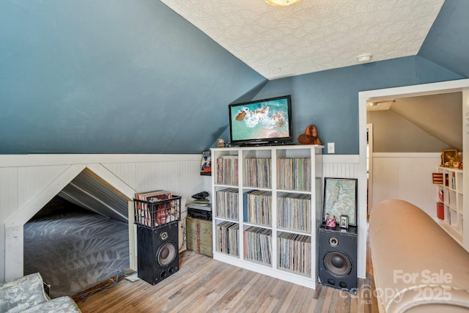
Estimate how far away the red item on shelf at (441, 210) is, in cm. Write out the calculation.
Opposite edges: (440, 201), (440, 219)
Actual span ≈ 26.3 cm
Apparent span = 219 - 201 = 18 px
Focal length ≈ 230 px
Depth = focal length · actual span / apparent span = 230 · 26.3 / 18 = 336.1 cm
